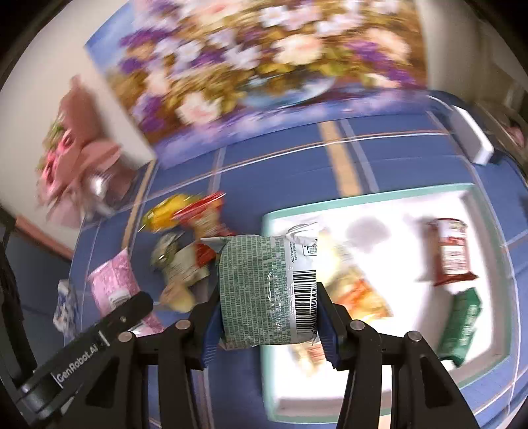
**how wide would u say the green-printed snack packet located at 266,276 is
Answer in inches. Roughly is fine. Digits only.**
2

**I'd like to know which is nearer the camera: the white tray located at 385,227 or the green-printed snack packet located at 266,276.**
green-printed snack packet

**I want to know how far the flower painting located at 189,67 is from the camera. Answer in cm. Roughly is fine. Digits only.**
24

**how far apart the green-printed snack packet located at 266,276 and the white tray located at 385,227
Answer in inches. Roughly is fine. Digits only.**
7

